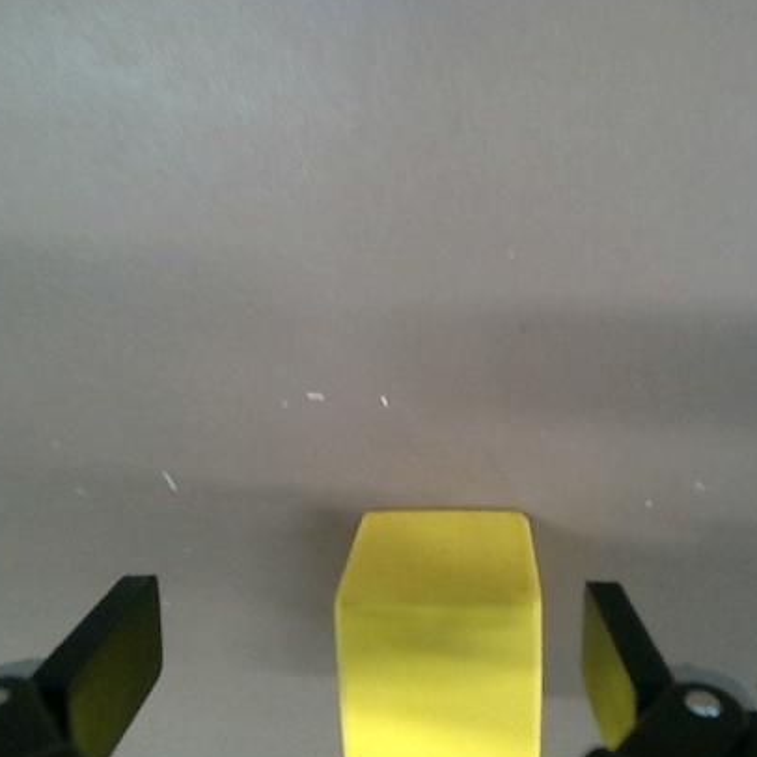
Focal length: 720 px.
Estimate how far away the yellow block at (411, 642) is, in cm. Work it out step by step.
True span ≈ 4.8 cm
Opposite edges: (338, 642), (539, 642)
Span in the image = 539 - 338 = 201 px
Distance from the camera = focal length × true span / span in the image = 720 × 4.8 / 201 = 17.2 cm
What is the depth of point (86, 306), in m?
0.214
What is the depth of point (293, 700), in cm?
23.5
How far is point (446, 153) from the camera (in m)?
0.197
